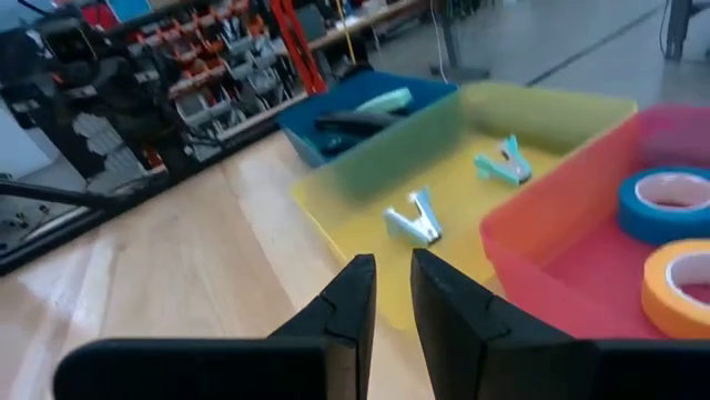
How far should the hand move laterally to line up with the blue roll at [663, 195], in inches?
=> right: 8.6
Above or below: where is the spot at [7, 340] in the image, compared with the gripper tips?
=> below
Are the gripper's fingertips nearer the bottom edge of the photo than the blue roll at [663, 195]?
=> yes
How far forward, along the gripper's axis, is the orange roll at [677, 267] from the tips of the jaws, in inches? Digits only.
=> 3.2
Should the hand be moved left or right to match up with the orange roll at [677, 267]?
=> right
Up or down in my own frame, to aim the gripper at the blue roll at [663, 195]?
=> down
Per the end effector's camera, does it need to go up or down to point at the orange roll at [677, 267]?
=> down
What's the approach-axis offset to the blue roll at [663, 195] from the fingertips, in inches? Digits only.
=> 6.0
